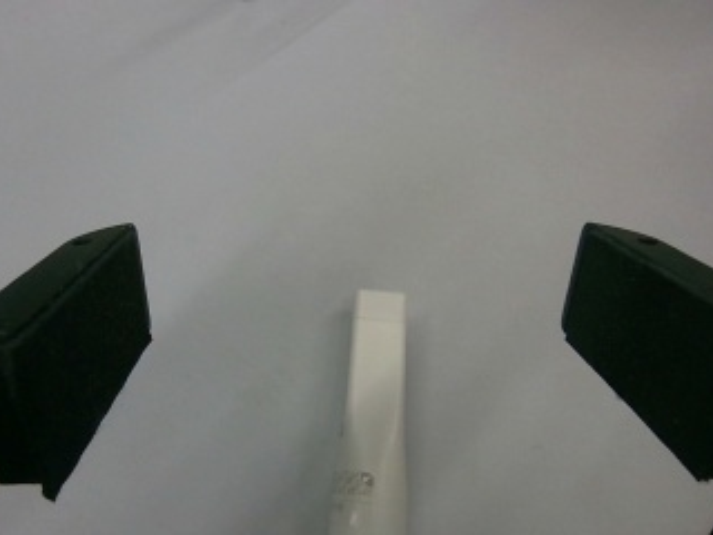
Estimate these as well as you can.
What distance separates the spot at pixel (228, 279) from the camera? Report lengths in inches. I'd estimate 7.9in.
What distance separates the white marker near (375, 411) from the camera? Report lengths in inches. I'd estimate 6.2in.
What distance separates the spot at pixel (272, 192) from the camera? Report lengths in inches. I'd estimate 8.7in.
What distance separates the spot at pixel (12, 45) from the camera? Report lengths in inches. I'd estimate 10.4in.
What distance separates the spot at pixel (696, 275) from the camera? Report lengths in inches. I'd estimate 3.1in.
